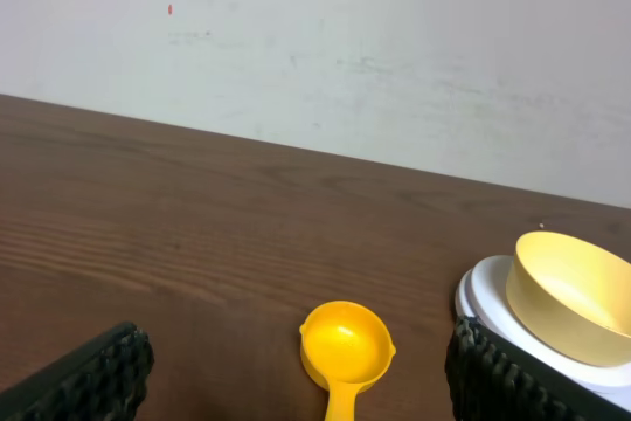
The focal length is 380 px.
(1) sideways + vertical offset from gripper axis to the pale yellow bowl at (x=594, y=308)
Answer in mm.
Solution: It's 256 mm right and 149 mm down in the gripper's frame.
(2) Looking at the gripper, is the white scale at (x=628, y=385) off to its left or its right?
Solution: Pretty sure it's right.
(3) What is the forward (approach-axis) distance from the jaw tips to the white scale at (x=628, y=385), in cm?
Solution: It's 12.0 cm.
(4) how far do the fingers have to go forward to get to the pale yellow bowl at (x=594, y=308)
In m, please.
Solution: 0.188 m or so.
